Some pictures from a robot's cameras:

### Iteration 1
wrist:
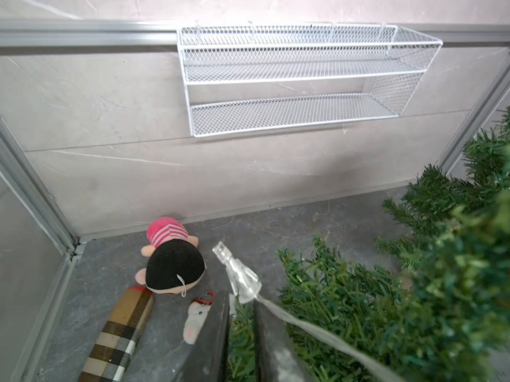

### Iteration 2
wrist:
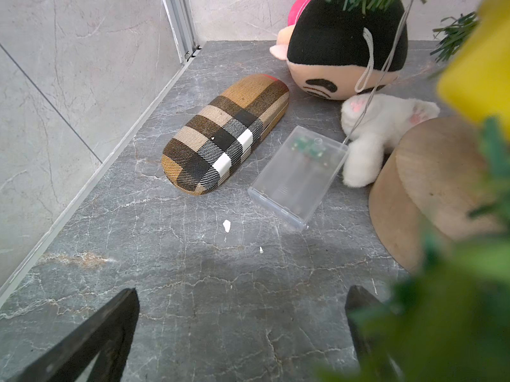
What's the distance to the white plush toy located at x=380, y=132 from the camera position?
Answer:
0.182 metres
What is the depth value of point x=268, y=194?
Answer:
0.189 metres
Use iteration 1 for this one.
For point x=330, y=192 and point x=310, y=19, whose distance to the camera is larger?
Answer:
Point x=330, y=192
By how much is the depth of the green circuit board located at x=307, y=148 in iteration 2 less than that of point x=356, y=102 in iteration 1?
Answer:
0.276 metres
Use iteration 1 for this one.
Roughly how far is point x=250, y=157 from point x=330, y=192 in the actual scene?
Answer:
0.319 metres
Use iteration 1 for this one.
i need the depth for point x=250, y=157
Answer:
0.557 metres
